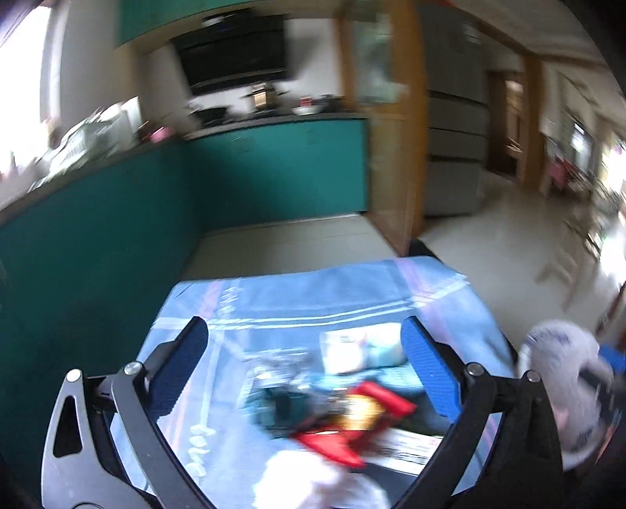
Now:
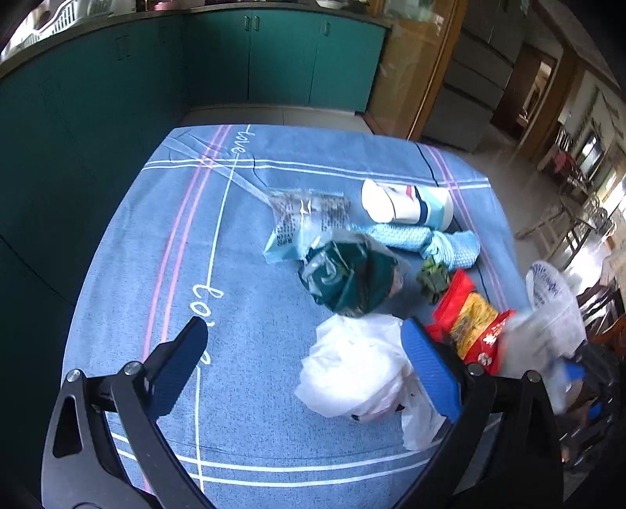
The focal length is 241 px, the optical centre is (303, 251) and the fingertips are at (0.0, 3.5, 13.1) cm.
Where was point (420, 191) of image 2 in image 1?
[369, 336]
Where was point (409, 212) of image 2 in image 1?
[356, 362]
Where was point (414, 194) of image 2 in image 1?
[363, 341]
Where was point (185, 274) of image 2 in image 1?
[187, 417]
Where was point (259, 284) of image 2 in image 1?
[238, 426]
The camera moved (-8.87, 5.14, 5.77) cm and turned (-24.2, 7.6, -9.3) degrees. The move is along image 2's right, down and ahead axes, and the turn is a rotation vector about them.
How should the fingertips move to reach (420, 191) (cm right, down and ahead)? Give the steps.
In image 1: (369, 336)
Lens distortion: too large to triangulate
Depth by eye ≈ 23.2 cm
Right of the camera ≈ 12.7 cm
Down from the camera ≈ -6.5 cm
Offset = (right, down, depth) - fingertips = (12.7, -6.5, 23.2) - (0.0, 3.5, 13.1) = (12.7, -10.0, 10.1) cm
If I closed now, would that point be between the fingertips? no
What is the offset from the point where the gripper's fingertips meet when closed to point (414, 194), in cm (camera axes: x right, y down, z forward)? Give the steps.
In image 1: (363, 341)
Lens distortion: too large to triangulate
Depth by eye ≈ 22.9 cm
Right of the camera ≈ 11.7 cm
Down from the camera ≈ -6.0 cm
Offset = (right, down, depth) - fingertips = (11.7, -6.0, 22.9) - (0.0, 3.5, 13.1) = (11.7, -9.5, 9.8) cm
If I closed now, would that point be between the fingertips? no
